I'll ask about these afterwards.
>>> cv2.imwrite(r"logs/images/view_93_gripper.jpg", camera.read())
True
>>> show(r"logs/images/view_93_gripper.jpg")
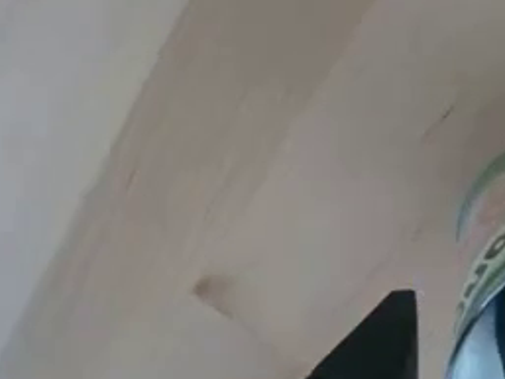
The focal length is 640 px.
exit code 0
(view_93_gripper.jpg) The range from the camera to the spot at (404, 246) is 19 centimetres.
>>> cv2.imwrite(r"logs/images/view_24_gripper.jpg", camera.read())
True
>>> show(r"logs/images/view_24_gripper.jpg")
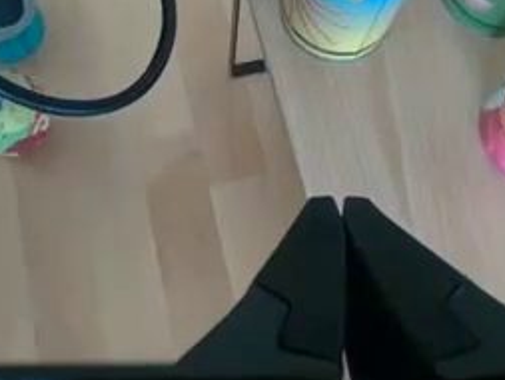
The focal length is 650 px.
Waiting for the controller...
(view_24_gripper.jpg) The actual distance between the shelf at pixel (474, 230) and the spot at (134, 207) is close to 25 centimetres.
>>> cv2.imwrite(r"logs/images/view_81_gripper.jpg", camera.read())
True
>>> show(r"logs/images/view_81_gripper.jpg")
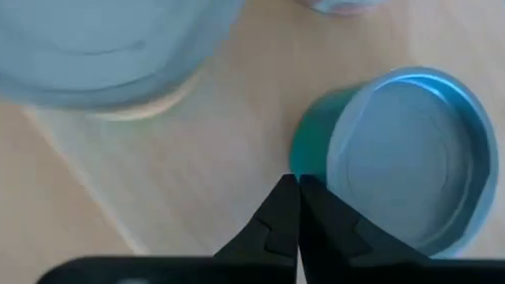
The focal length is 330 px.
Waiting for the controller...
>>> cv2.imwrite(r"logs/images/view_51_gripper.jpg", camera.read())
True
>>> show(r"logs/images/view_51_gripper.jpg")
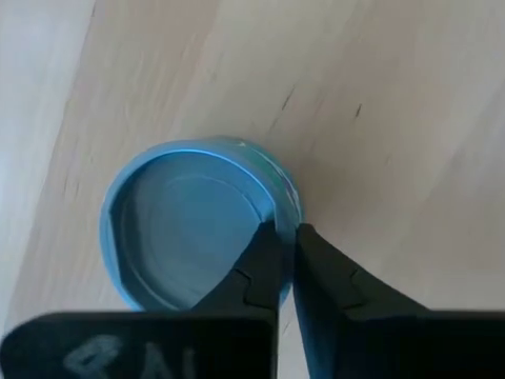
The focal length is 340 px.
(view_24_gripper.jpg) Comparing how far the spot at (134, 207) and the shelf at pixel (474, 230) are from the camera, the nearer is the shelf at pixel (474, 230).
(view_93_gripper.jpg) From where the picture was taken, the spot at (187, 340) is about 22 centimetres away.
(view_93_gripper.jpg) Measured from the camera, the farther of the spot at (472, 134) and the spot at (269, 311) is the spot at (269, 311).
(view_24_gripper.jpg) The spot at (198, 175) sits 50 centimetres from the camera.
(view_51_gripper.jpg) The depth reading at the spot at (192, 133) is 13 centimetres.
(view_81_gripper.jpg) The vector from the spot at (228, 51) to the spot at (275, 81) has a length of 2 centimetres.
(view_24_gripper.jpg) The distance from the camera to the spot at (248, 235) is 49 centimetres.
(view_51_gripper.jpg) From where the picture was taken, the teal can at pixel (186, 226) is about 12 centimetres away.
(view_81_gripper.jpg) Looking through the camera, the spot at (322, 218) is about 8 centimetres away.
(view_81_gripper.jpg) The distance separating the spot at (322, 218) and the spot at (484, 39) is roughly 14 centimetres.
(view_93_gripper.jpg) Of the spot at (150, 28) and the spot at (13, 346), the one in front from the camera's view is the spot at (150, 28).
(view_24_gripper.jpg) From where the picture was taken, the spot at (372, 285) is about 8 centimetres away.
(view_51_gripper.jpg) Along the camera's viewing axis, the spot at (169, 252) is 12 centimetres out.
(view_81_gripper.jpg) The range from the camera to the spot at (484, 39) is 15 centimetres.
